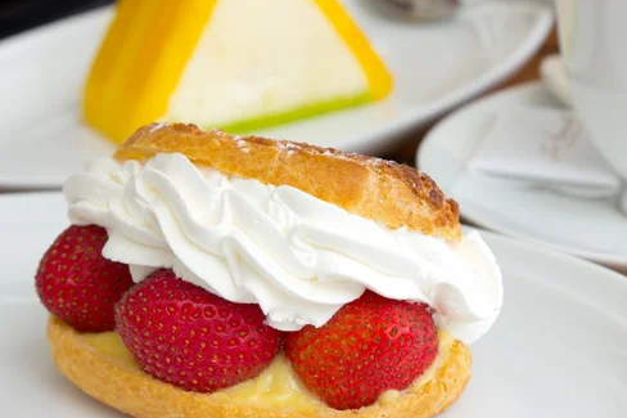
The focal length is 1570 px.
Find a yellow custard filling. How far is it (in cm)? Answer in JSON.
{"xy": [270, 378], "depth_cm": 34.8}
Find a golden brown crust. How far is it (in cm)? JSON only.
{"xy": [237, 413], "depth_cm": 33.9}
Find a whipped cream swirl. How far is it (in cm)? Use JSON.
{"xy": [276, 247], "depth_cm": 34.5}
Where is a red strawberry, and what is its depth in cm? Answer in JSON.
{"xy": [194, 335], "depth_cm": 33.9}
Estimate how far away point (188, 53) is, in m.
0.536
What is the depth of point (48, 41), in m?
0.606
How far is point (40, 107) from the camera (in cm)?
57.1
